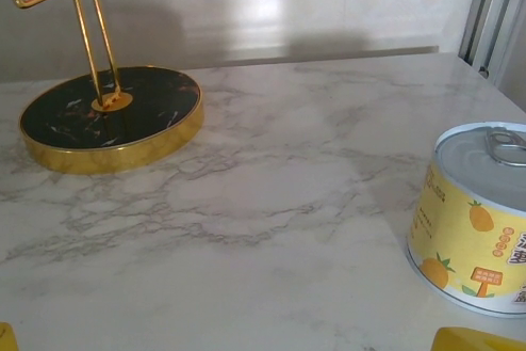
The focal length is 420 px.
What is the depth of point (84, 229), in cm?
26.5
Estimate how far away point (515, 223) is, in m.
0.167
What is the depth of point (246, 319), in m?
0.205
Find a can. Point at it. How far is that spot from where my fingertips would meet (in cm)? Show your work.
Where the fingertips would meet: at (223, 347), depth: about 9.3 cm
Can: at (494, 213), depth: about 17.1 cm
Ahead = object depth - fingertip depth = 17.1 - 9.3 = 7.8 cm
Right of the fingertips: about 11.2 cm
Down from the fingertips: about -2.5 cm
Distance = sqrt(ahead^2 + right^2 + down^2) = sqrt(7.8^2 + 11.2^2 + (-2.5)^2) = 13.9 cm
